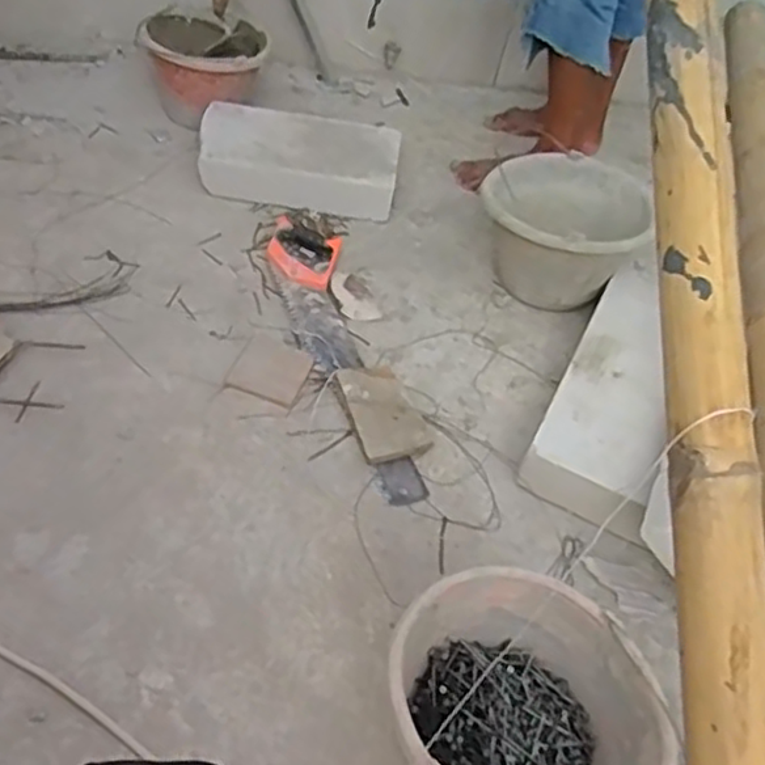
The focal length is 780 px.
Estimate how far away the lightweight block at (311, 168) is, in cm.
138.0
